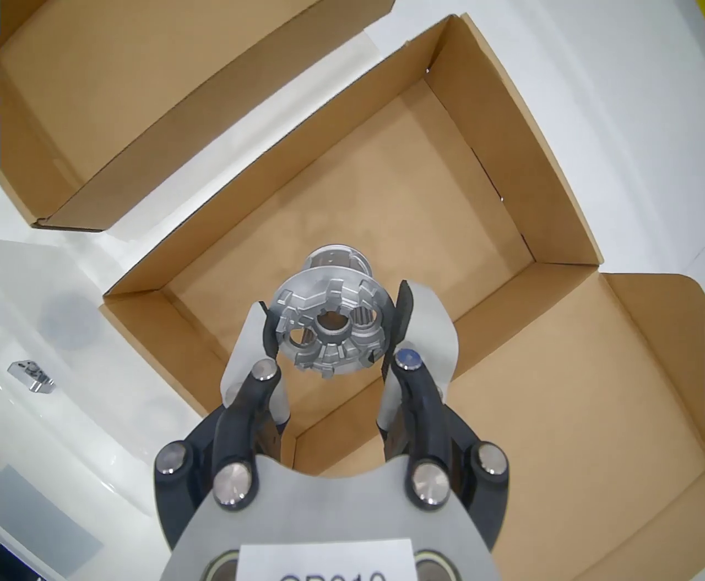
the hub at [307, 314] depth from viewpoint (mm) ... 106
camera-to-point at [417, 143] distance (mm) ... 237
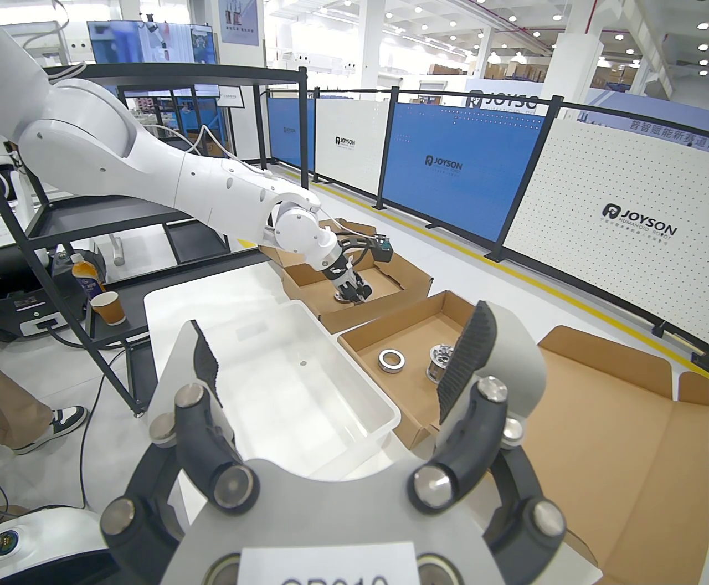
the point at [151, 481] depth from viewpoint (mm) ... 67
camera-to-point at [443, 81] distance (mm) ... 4204
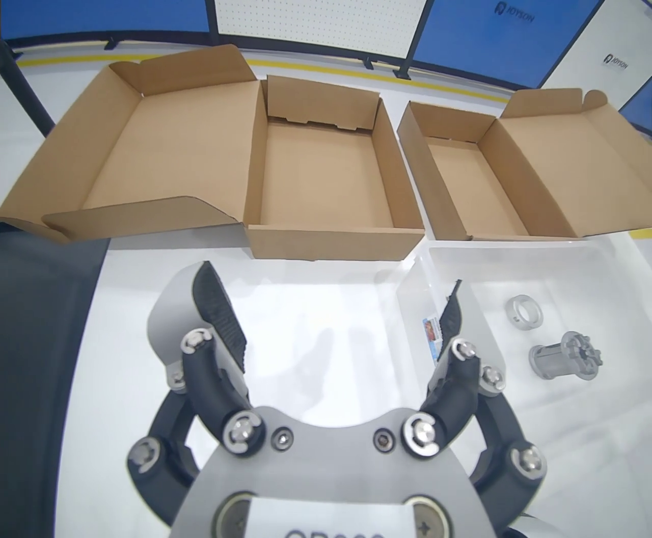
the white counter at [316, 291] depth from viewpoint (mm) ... 313
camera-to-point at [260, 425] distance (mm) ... 61
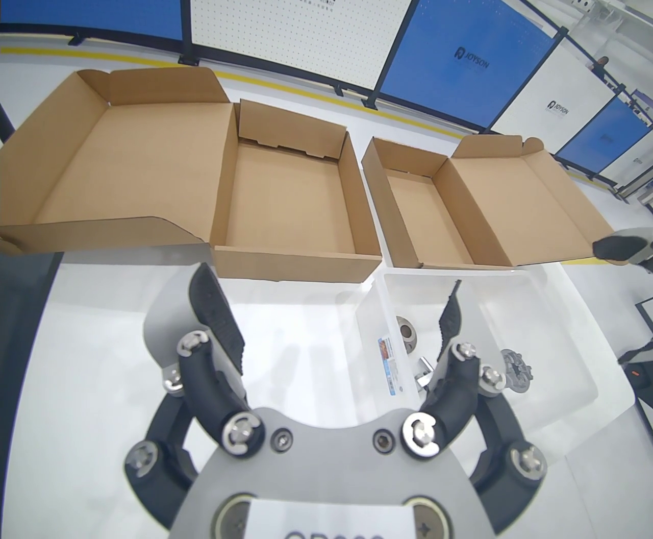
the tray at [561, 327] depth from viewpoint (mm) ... 336
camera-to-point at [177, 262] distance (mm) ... 316
